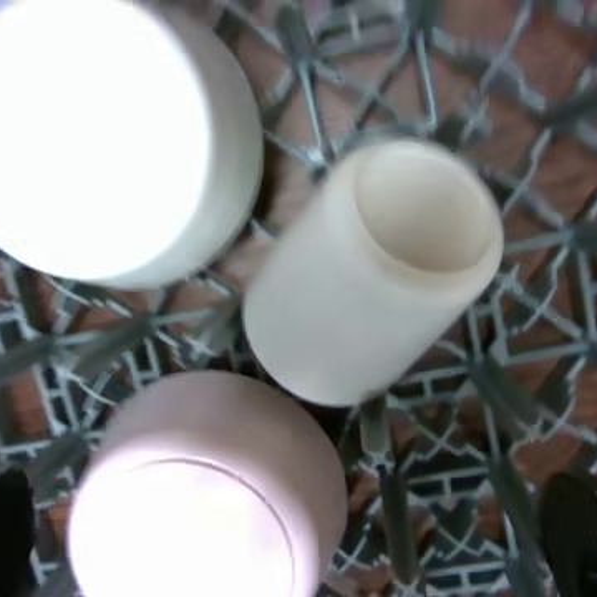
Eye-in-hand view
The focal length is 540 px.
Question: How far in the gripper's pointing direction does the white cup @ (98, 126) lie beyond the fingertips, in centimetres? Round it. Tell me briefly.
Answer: About 11 cm, forward only.

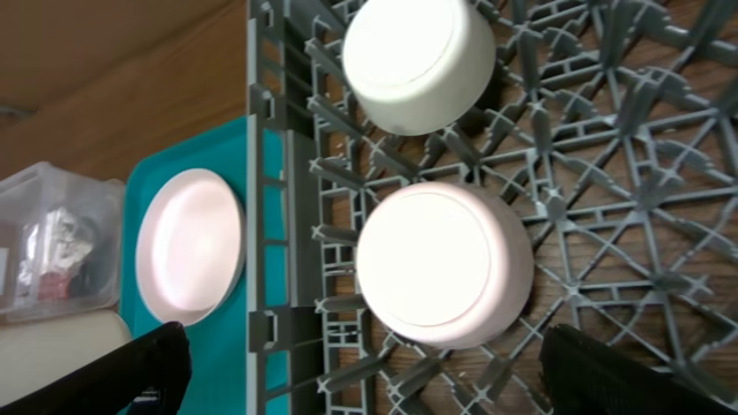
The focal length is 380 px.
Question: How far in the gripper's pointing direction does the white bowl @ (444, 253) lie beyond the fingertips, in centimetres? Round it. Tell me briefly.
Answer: About 12 cm, forward only.

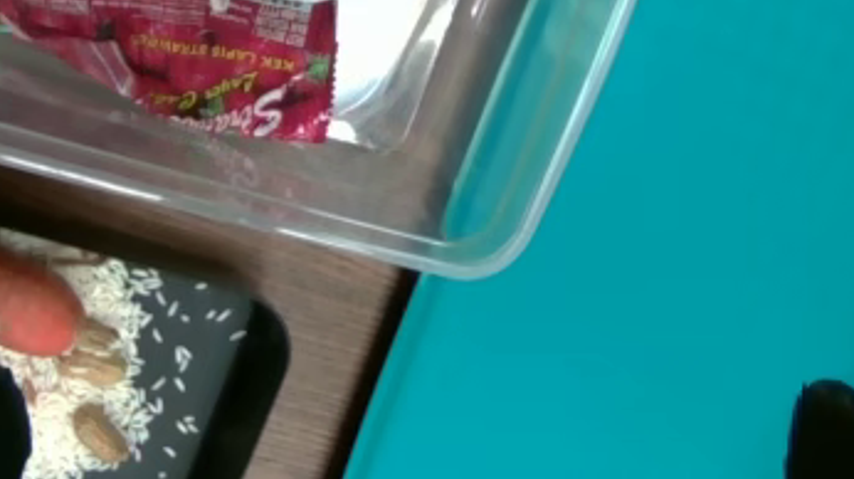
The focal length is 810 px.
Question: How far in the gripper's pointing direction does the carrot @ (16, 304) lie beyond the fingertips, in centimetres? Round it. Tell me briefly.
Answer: About 14 cm, forward only.

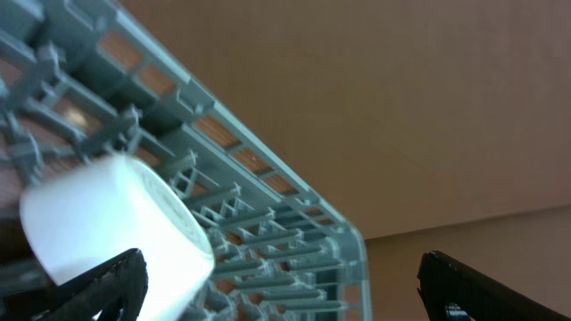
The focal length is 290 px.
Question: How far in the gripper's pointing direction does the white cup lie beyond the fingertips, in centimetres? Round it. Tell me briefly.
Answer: About 5 cm, forward only.

